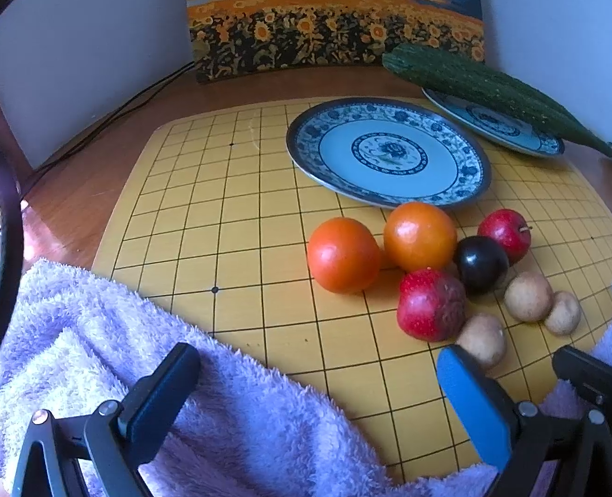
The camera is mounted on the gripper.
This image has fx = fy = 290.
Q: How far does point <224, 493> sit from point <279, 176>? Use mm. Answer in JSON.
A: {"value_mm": 176}
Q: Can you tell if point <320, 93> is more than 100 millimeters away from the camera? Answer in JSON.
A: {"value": true}
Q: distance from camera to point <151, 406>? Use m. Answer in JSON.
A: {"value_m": 0.066}
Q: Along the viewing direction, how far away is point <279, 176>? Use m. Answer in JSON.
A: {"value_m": 0.186}
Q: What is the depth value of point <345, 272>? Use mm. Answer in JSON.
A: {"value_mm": 112}
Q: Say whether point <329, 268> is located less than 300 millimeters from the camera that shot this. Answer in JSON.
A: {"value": true}
